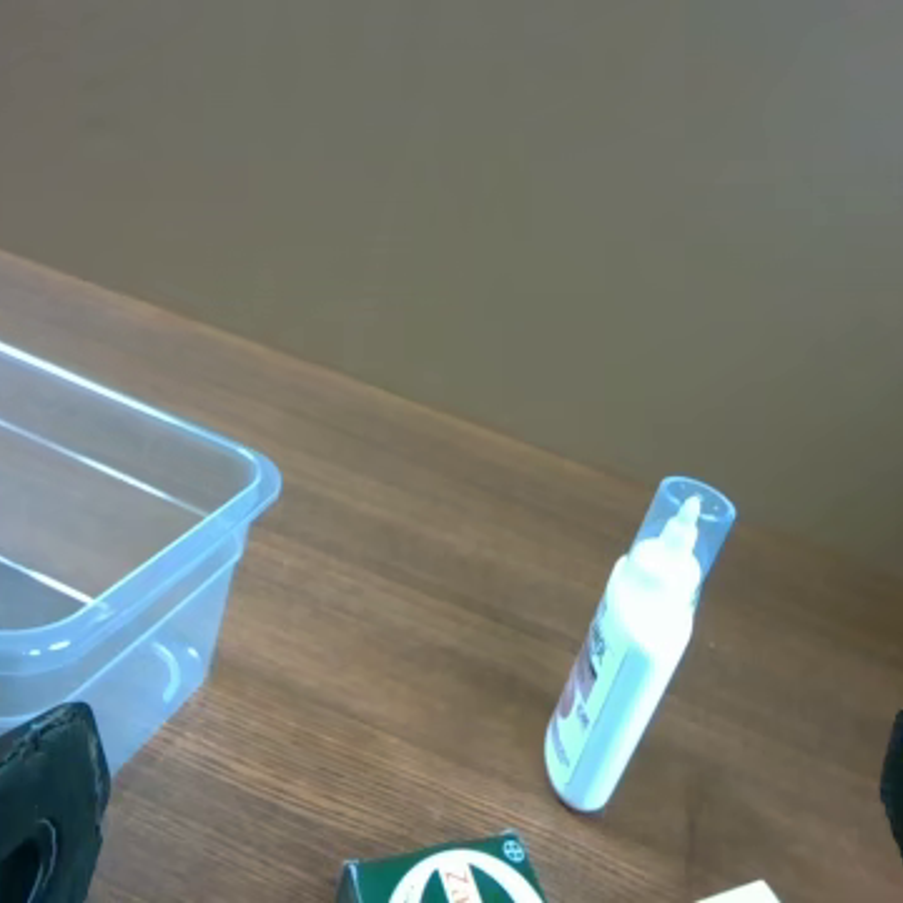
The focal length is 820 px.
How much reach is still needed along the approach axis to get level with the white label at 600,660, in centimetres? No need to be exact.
18 centimetres

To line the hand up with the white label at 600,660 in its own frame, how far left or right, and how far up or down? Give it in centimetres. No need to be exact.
right 3 centimetres, down 13 centimetres

